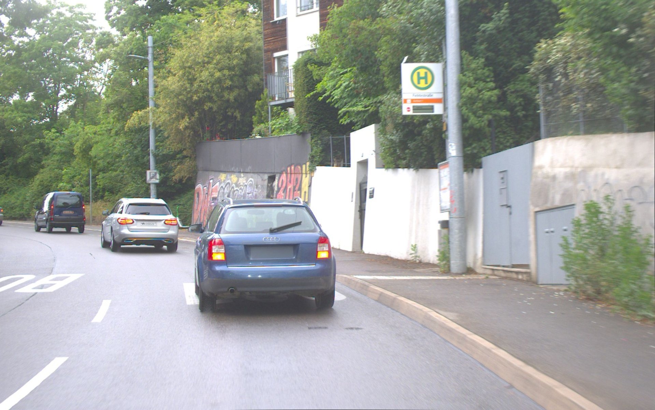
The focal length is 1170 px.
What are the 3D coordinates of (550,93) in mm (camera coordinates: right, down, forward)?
(3980, -1890, 20637)

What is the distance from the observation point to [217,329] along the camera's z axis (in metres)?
12.9

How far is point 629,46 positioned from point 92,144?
2150 inches

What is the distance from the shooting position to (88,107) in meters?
77.2

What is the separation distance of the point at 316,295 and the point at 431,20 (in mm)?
8254

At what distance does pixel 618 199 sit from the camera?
14082 millimetres

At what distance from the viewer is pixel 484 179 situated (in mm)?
20546

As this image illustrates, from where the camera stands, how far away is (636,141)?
1370 centimetres

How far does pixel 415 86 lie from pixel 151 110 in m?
37.1

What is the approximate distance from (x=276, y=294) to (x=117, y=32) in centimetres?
5611

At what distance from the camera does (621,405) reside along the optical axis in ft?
24.5

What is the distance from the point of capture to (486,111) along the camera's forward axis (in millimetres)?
19892

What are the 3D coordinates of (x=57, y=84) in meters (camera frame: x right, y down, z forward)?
(-17.65, -7.63, 77.01)

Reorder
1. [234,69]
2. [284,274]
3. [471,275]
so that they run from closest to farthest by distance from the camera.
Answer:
[284,274]
[471,275]
[234,69]

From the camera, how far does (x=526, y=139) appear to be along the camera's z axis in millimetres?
20415

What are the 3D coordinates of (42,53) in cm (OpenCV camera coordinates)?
(-1847, -955, 7629)

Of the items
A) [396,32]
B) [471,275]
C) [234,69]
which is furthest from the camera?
[234,69]

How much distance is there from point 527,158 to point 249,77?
103 ft

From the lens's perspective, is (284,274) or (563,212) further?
(563,212)

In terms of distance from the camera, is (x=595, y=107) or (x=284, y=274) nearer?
(x=284, y=274)

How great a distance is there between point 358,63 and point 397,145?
9.37ft

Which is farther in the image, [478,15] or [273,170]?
[273,170]

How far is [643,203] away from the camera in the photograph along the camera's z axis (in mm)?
13365
